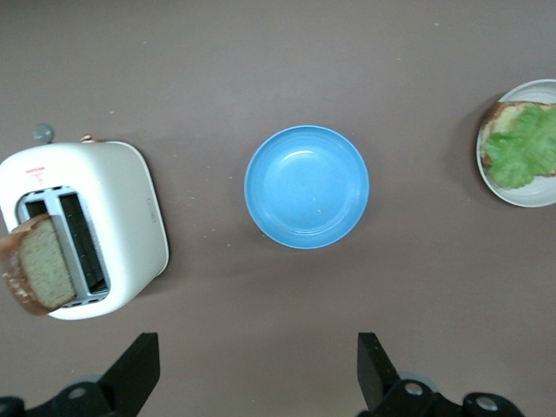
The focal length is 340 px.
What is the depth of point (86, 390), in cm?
10.4
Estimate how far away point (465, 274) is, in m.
0.594
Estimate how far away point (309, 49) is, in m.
0.523
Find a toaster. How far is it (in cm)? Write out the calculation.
Position in the image: (91, 184)
Endpoints: (60, 143), (112, 311)
Size in pixels = sqrt((112 - 60)^2 + (311 - 143)^2) = 176 px
Actual size ≈ 21.6 cm
Distance from the camera = focal length * actual size / size in pixels = 340 * 21.6 / 176 = 41.7 cm
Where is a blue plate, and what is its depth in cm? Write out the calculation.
Position in the image: (307, 187)
Endpoints: (244, 187), (369, 187)
Size in pixels = 369 - 244 = 125 px
Actual size ≈ 20.1 cm
Distance from the camera = focal length * actual size / size in pixels = 340 * 20.1 / 125 = 54.7 cm
